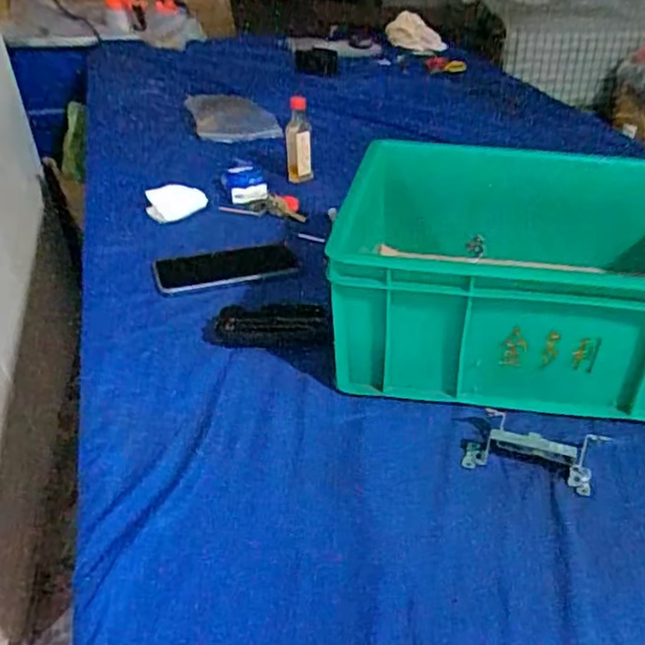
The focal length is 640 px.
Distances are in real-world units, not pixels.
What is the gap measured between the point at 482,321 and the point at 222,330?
0.920ft

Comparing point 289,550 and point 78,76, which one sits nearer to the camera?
point 289,550

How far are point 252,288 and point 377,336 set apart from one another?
0.232m

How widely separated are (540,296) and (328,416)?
21.1 cm

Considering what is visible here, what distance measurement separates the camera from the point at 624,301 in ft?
1.608

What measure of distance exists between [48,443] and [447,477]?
1158 millimetres

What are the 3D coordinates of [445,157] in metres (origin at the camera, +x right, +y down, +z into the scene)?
(0.142, -0.188, 0.741)

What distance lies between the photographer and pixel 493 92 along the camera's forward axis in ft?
5.083

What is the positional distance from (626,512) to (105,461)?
0.414 metres

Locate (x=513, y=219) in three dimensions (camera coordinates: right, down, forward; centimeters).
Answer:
(24.4, -13.1, 80.6)

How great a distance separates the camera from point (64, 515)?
1.315 metres

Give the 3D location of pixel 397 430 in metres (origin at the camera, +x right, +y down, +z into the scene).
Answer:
(0.066, 0.094, 0.547)

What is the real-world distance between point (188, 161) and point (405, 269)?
74.3cm

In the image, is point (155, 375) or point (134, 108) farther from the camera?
point (134, 108)

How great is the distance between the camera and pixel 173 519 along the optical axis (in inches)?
18.62

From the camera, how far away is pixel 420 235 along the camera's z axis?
2.763ft

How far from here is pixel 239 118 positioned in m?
1.135

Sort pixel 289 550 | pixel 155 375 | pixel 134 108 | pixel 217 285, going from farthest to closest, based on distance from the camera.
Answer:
pixel 134 108 > pixel 217 285 > pixel 155 375 > pixel 289 550

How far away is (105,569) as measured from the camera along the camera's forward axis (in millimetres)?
438

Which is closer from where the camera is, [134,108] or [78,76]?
[134,108]

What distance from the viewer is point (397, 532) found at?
458 mm

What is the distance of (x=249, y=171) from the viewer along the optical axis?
3.188 feet

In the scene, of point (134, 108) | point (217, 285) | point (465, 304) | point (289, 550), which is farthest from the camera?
point (134, 108)
